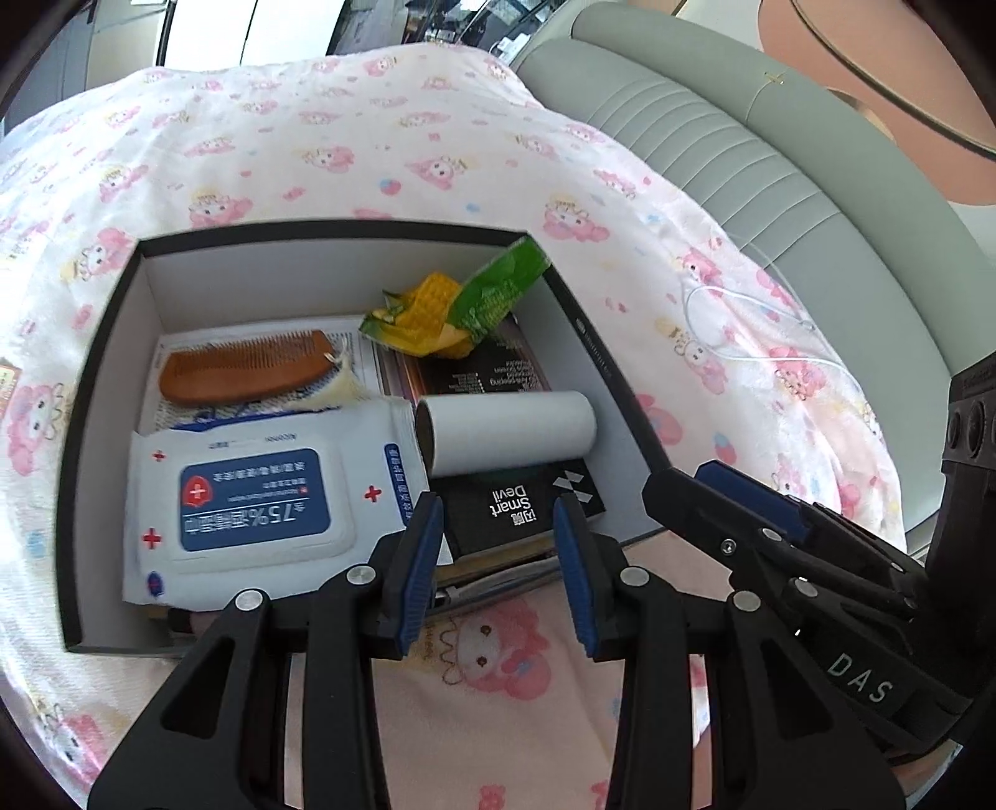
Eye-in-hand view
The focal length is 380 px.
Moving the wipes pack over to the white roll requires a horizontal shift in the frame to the right.
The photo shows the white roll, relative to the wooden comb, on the right.
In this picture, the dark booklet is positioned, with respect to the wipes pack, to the right.
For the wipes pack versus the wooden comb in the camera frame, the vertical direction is down.
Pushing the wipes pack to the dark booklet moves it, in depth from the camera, farther
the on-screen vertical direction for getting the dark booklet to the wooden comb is up
